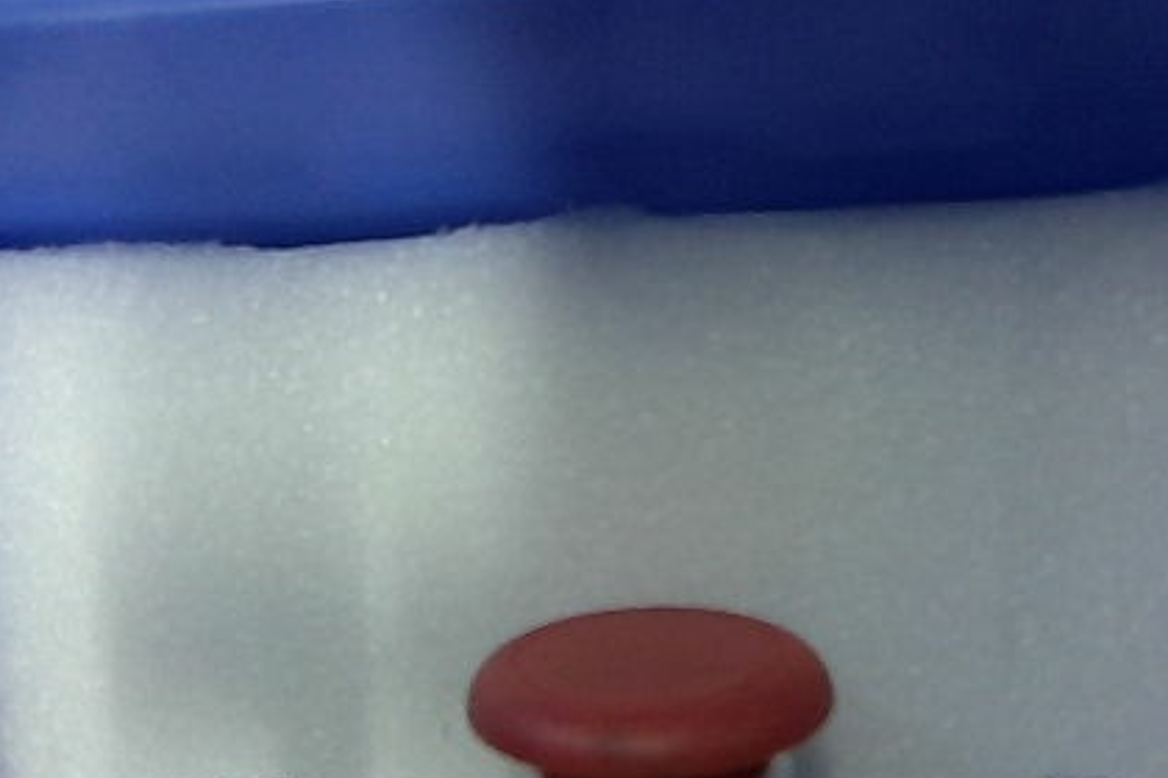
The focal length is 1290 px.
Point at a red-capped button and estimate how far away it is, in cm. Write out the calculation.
Pixel: (641, 709)
Edge pixels: (468, 708), (830, 708)
Apparent size = 830 - 468 = 362 px
Real size ≈ 3.7 cm
Distance = focal length * real size / apparent size = 1290 * 3.7 / 362 = 13.2 cm
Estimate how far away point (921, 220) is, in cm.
15.5
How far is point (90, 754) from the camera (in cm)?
16.0
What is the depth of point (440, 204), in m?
0.156
